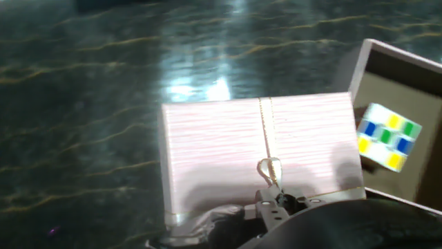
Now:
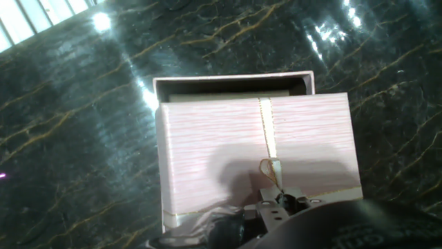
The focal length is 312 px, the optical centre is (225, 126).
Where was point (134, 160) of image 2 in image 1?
hidden
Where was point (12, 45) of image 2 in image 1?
out of view
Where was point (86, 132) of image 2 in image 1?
[264, 67]
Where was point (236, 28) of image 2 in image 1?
[418, 30]
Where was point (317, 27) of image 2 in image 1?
out of view
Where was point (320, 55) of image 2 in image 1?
out of view
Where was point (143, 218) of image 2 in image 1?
hidden
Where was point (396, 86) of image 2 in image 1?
out of view
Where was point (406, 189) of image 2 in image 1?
out of view
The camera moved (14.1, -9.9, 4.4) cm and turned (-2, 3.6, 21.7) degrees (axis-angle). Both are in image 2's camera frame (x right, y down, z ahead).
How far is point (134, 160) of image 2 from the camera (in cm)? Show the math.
Match in image 1: hidden, so can't triangulate
Depth ≈ 33.9 cm
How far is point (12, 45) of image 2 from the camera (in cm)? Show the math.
Match in image 1: out of view, so can't triangulate
Depth ≈ 33.4 cm
